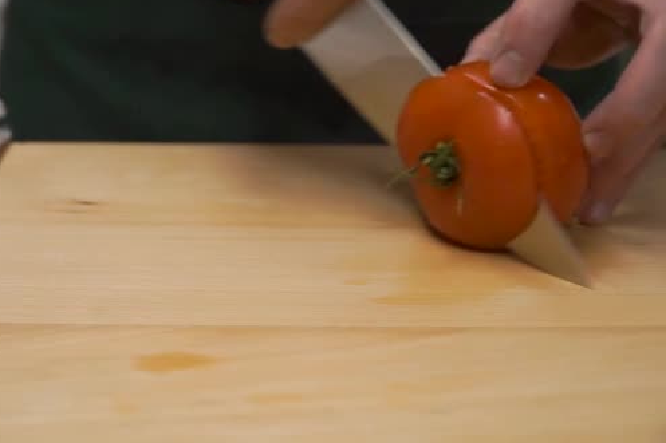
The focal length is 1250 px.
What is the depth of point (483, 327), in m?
0.444
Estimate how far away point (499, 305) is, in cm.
45.8
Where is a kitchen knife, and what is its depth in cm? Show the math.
Location: (385, 91)
Endpoints: (334, 22), (583, 284)
Size in pixels = sqrt((583 - 334)^2 + (284 - 22)^2) = 361 px
Real size ≈ 15.0 cm
Depth = focal length * real size / size in pixels = 1250 * 15.0 / 361 = 51.9 cm
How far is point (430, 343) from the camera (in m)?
0.434
